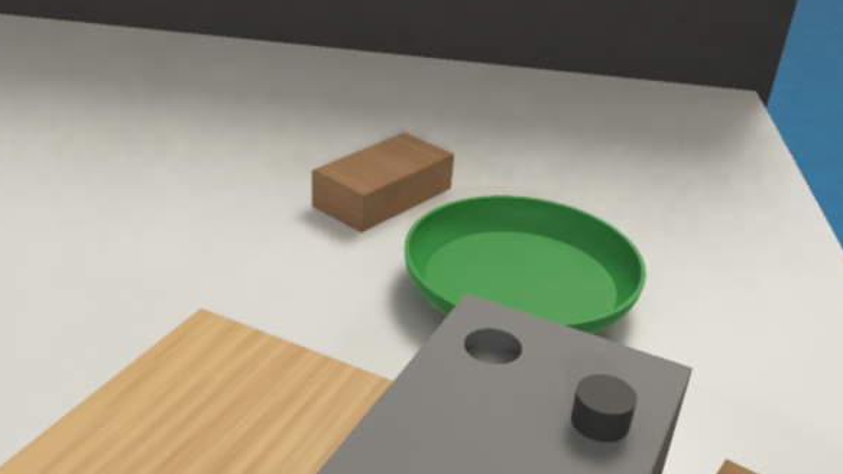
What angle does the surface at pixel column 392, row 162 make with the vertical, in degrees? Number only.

90

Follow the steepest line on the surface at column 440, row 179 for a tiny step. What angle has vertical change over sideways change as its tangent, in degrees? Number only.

90

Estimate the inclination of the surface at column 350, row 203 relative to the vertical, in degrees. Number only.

0

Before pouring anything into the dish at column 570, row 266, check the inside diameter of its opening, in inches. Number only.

5

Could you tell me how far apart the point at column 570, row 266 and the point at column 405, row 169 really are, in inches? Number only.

4

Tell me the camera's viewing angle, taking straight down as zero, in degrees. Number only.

59

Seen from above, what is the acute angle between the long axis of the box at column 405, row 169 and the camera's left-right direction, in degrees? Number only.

49

